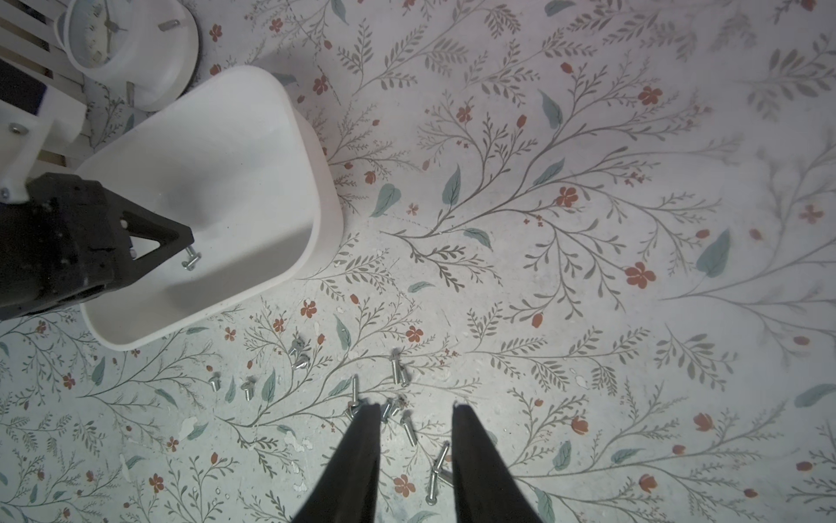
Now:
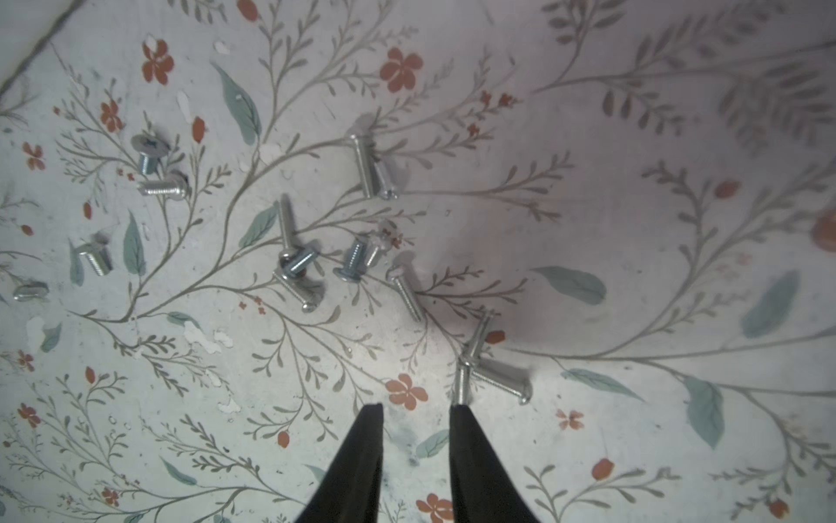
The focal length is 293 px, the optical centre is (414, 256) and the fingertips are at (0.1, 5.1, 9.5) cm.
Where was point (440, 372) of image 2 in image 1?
[422, 475]
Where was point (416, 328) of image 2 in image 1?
[412, 449]
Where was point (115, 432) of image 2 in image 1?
[216, 500]
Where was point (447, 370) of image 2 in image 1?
[426, 474]
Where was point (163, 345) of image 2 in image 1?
[270, 443]
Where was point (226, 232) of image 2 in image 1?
[323, 387]
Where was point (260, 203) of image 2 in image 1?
[343, 376]
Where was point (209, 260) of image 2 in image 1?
[310, 399]
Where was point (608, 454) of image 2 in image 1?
out of view
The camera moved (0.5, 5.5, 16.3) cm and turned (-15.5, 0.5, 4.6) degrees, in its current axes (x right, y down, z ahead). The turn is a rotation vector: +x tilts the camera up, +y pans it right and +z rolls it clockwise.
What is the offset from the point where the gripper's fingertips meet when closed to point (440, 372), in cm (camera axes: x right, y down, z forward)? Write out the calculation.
Match in image 1: (422, 475)
Lens distortion: small
Without the rotation = (422, 475) rotated by (15.5, -0.5, -4.6) degrees = (431, 369)
Shift in x = 431 - 440 = -9 px, too small to triangulate
Depth by eye ≈ 13.0 cm
Right of the camera ≈ 1.2 cm
Down from the camera ≈ 4.8 cm
From the fingertips = (right, down, depth) - fingertips = (1.2, 4.8, 13.0) - (0.1, 5.1, 9.5) = (1.1, -0.3, 3.5) cm
Would the fingertips close on that exact spot? no
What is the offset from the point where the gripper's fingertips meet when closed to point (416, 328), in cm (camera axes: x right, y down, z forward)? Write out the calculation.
Match in image 1: (412, 449)
Lens distortion: small, but non-square pixels can throw off triangulation
Depth by eye ≈ 12.7 cm
Right of the camera ≈ 0.1 cm
Down from the camera ≈ 2.9 cm
From the fingertips = (right, down, depth) - fingertips = (0.1, 2.9, 12.7) - (0.1, 5.1, 9.5) = (0.0, -2.2, 3.2) cm
Would the fingertips close on that exact spot? no
